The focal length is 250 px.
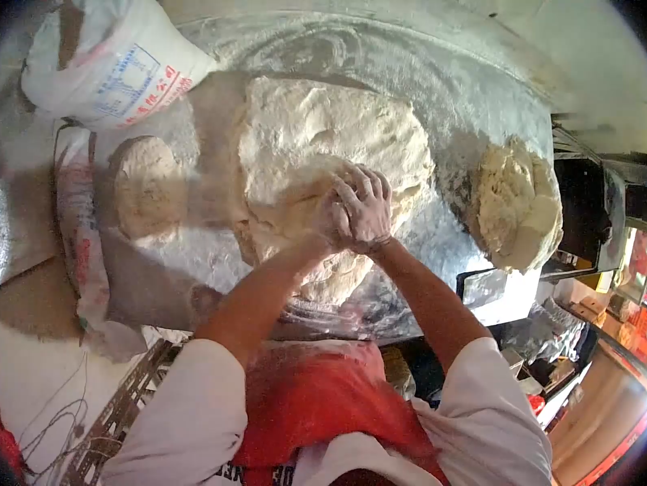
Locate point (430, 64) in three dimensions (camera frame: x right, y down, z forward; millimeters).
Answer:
(259, -428, 443)

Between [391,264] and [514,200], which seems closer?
[391,264]

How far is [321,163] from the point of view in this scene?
420mm

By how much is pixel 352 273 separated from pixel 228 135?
38.3cm

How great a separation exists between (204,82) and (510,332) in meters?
2.157

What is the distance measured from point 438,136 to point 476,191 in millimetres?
167

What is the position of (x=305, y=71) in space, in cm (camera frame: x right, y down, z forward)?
(-3.7, -35.8, 43.0)

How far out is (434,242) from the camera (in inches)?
21.39

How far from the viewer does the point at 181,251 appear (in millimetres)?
494

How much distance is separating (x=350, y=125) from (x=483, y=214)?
1.233ft

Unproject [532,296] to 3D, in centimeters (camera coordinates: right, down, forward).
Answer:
(73.3, 18.4, 62.4)

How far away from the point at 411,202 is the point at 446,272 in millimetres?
207

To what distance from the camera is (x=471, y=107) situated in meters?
0.472

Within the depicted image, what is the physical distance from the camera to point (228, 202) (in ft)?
1.567

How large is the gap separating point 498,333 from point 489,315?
1.209m

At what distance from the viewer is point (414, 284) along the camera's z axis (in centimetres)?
36.1

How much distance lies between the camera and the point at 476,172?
512mm

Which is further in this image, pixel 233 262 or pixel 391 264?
pixel 233 262

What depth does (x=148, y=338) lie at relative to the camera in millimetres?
818

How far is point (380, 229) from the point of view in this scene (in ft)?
1.358
